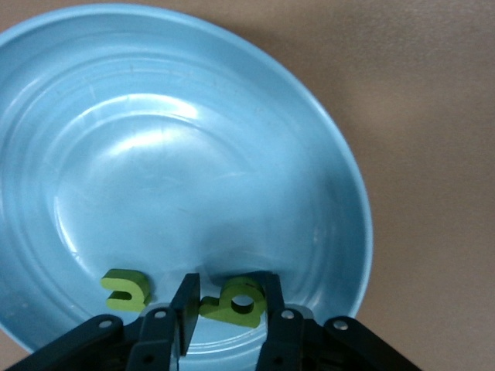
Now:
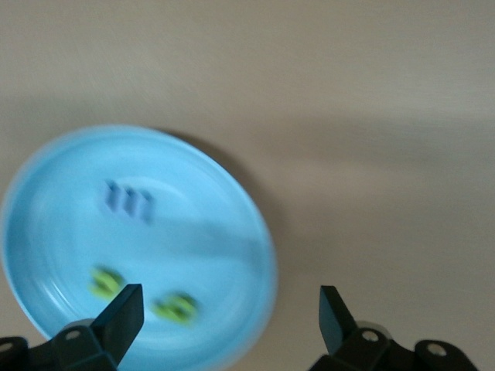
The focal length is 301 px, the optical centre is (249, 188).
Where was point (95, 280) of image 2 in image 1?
[110, 290]
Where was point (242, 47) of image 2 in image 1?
out of view
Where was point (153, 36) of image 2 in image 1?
out of view
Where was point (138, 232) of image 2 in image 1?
[138, 203]
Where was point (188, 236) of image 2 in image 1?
[209, 183]
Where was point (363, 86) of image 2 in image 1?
out of view
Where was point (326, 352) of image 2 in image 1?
on the gripper
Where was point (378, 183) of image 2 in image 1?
out of view
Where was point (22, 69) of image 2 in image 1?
out of view
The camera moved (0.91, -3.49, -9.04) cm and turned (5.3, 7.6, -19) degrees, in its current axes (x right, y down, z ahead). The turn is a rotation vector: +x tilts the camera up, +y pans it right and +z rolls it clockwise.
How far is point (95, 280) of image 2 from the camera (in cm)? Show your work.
Match in image 1: (110, 290)
Lens distortion: small
Without the rotation = (110, 290) rotated by (-5.3, -7.6, 19) degrees = (19, 267)
Shift in x = 19 − 95 = -76 px
Pixels from centre = 19 − 249 = -230 px
Depth = (focal length × move right − pixels from centre × move ahead) / shift = (301 × 0.91 − (-230) × (-9.04)) / (-76) = (273.91 − 2079.2) / (-76) = -1805.29 / (-76) = 23.8 cm
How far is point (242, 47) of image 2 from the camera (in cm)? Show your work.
Match in image 1: out of view, so can't triangulate
Depth ≈ 20.1 cm
